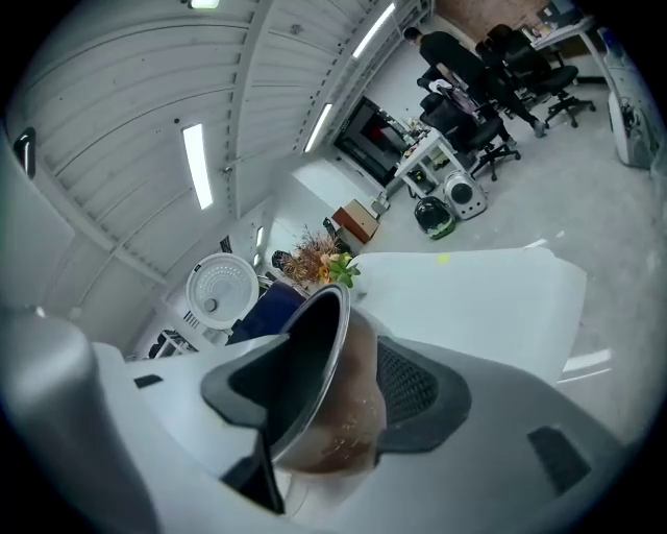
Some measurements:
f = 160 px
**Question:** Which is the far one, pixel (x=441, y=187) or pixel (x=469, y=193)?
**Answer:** Pixel (x=441, y=187).

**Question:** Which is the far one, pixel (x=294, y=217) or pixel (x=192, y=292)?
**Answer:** Pixel (x=294, y=217).

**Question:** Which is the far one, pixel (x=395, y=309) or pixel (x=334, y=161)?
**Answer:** Pixel (x=334, y=161).

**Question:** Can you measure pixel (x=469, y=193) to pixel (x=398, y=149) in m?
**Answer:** 1.14 m.

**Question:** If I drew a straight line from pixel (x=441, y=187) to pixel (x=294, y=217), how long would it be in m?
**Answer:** 3.41 m.

